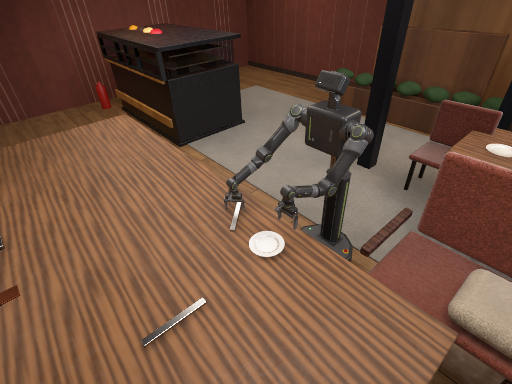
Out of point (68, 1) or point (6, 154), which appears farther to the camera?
point (68, 1)

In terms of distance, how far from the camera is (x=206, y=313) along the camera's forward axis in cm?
147.9

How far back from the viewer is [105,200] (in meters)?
2.28

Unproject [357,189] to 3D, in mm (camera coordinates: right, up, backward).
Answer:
(1200, 30, -3533)

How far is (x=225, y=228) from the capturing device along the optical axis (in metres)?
1.98

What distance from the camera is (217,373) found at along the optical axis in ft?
4.11

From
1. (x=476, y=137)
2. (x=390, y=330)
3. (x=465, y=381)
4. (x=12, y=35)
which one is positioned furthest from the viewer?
(x=12, y=35)

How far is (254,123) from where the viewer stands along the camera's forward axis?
524.0 cm

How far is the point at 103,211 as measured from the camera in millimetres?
2172

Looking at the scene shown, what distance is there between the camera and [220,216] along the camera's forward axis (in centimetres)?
208.0

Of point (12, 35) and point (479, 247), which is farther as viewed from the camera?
point (12, 35)

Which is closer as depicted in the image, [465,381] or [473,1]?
[465,381]

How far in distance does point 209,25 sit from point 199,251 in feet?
24.11

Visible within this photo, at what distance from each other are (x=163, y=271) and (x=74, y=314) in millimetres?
463

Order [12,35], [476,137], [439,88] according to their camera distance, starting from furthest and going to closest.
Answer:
[12,35] → [439,88] → [476,137]

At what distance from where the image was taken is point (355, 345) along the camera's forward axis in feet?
4.35

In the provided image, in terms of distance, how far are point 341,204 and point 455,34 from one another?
3.58 m

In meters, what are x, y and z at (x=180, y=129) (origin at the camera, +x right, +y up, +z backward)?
(-1.142, 0.945, -4.519)

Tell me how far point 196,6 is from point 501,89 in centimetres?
644.3

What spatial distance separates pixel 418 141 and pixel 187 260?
4.09 m

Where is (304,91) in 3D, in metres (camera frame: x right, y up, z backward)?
(1.077, 2.232, -6.636)

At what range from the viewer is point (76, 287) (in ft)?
5.36

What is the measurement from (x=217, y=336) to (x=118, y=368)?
1.421 ft
